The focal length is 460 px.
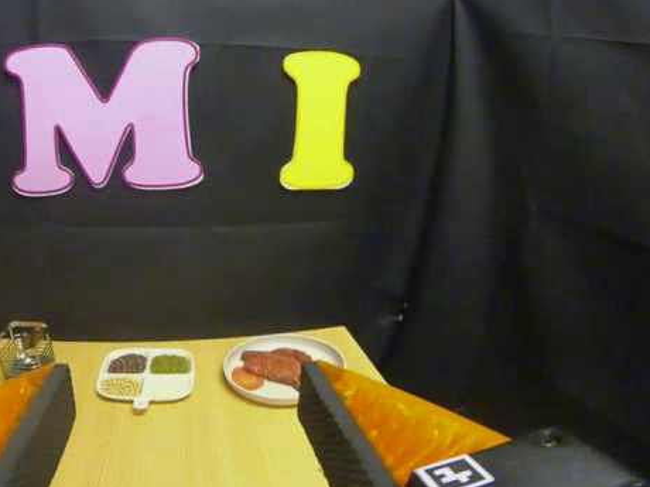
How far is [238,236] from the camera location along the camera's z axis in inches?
34.79

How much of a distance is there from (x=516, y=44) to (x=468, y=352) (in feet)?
2.542

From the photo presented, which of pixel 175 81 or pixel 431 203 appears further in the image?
pixel 431 203

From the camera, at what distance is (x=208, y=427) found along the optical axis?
603 millimetres

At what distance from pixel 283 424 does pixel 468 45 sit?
3.053 feet

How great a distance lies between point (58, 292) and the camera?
2.577ft

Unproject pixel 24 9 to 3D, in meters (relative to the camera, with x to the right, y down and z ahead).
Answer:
(-0.503, -0.471, 0.583)

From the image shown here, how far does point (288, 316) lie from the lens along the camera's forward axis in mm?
994

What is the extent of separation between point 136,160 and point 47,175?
16.9 cm

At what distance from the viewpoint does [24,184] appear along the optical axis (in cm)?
69.4

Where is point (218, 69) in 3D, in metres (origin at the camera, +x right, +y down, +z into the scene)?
(-0.180, -0.357, 0.761)

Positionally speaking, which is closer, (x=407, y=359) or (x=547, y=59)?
(x=547, y=59)

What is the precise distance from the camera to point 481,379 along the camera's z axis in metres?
1.015

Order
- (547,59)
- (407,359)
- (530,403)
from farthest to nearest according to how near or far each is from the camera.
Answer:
(407,359)
(530,403)
(547,59)

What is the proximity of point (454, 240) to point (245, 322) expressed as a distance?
1.636 ft

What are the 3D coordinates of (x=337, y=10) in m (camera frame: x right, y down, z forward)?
(0.051, -0.515, 0.809)

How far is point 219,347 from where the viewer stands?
81.5 centimetres

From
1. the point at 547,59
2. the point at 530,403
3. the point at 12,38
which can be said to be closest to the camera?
the point at 12,38

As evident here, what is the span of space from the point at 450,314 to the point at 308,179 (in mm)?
497

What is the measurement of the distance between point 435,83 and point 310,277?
0.551 meters

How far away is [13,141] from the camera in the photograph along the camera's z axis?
0.660m

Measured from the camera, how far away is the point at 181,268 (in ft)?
2.827
